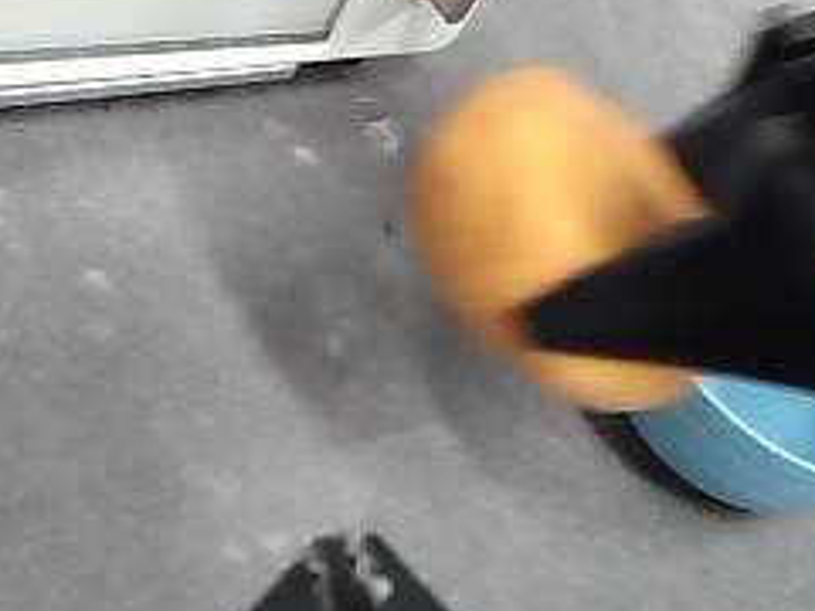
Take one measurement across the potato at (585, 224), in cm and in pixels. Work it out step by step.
True span ≈ 7.1 cm
Opposite edges: (489, 348), (654, 137)
Span in the image = √((654 - 489)² + (348 - 137)²) = 268 px
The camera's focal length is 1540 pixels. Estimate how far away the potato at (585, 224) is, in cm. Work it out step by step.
Depth = focal length × true span / span in the image = 1540 × 7.1 / 268 = 40.8 cm
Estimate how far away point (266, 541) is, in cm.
44.5
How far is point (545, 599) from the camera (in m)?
0.476
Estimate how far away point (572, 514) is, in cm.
50.3
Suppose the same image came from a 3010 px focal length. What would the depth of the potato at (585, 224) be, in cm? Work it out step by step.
Depth = focal length × true span / span in the image = 3010 × 7.1 / 268 = 79.7 cm
